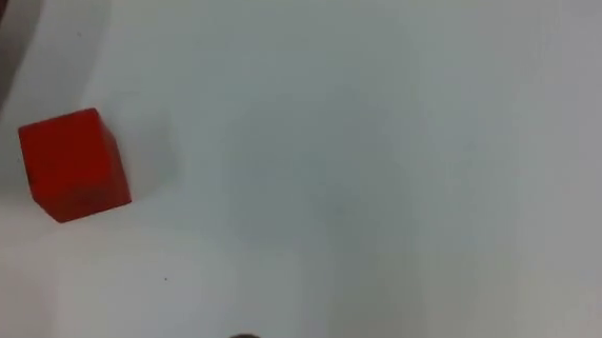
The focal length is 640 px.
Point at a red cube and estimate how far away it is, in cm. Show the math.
Location: (72, 163)
Opposite edges: (59, 116), (87, 215)
Size in the image = sqrt((87 - 59)^2 + (215 - 116)^2) = 103 px
Physical size: about 6.5 cm
Distance = focal length * physical size / size in the image = 640 * 6.5 / 103 = 40.4 cm
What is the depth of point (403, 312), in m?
0.401
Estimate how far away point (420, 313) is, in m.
0.401
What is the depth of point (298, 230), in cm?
42.1
